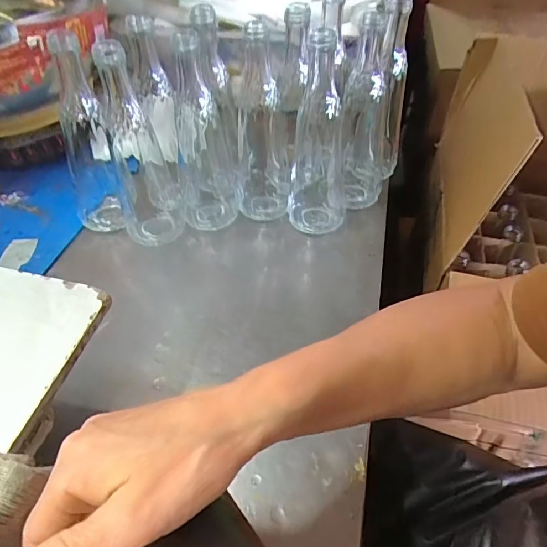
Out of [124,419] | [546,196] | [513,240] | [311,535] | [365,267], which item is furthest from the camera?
[546,196]

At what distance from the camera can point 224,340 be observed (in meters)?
0.43

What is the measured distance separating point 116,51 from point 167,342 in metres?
0.27

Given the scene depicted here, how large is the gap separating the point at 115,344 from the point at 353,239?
29.2cm

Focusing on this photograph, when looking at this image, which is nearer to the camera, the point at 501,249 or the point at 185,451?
the point at 185,451

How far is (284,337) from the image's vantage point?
17.11 inches

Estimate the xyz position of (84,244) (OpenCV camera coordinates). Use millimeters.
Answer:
(-228, -35, 539)

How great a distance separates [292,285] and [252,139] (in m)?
0.18

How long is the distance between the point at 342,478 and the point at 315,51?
36.9 cm

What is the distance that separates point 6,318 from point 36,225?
0.28m

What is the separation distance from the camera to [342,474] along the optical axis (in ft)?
1.11

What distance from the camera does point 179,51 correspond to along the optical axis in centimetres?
43.4

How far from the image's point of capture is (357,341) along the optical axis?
25.1 centimetres

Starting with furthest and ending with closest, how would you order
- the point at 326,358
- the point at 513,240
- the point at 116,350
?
1. the point at 513,240
2. the point at 116,350
3. the point at 326,358

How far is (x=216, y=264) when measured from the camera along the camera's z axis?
0.50m

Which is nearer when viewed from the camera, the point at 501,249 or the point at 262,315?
the point at 262,315

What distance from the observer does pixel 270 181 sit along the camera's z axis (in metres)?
0.57

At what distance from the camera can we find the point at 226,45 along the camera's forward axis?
2.261 ft

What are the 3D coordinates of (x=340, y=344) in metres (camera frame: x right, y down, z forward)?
(0.037, 0.039, 0.245)

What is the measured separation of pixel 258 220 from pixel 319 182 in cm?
9.1

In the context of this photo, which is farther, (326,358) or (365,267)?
(365,267)

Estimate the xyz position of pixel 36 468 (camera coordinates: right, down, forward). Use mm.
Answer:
(-112, 92, 209)

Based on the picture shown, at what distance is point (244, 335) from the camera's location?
431 mm
